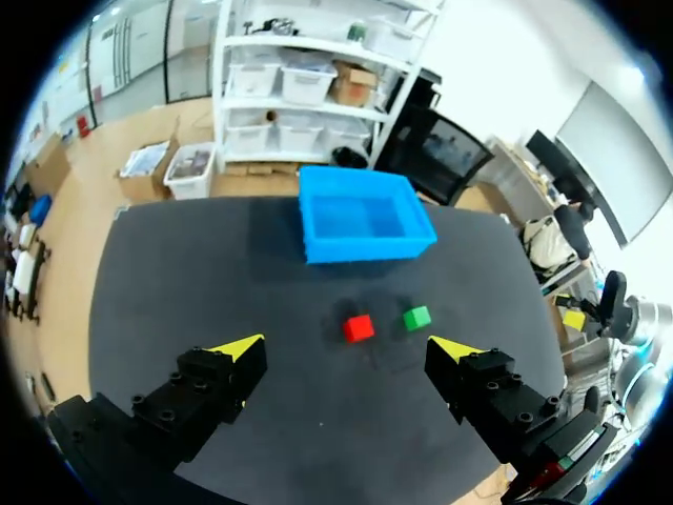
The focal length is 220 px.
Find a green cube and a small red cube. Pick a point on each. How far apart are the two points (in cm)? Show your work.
Green cube: pixel (416, 318), depth ≈ 32.9 cm
Small red cube: pixel (359, 328), depth ≈ 29.4 cm
Difference in the image plane ≈ 9.4 cm
Depth difference = 32.9 - 29.4 = 3.5 cm
Total distance = √(difference in the image plane² + depth difference²) = √(9.4² + 3.5²) = 10.0 cm
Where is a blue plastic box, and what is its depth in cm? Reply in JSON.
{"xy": [361, 215], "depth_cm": 44.4}
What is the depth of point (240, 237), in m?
0.339
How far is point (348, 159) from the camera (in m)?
1.428
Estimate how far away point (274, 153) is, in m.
1.326
